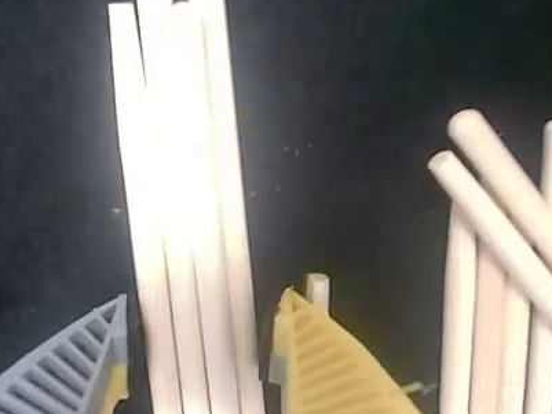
Q: What is the depth value of the spot at pixel 311,154? In cm, please. Just the number.
A: 11.9
Q: hey which is further back, the spot at pixel 390,334 or the spot at pixel 264,63
A: spot at pixel 390,334
Q: How far does the camera sit from the spot at pixel 75,96? In cm, please. Just the number.
A: 10.6
Q: Roughly how far is the spot at pixel 390,334 from the spot at pixel 2,216 in the actual scene? In cm, please. Just the number.
A: 8.1
Q: Is distance camera to the spot at pixel 476,278 smaller than 8 cm? Answer yes or no.
A: No
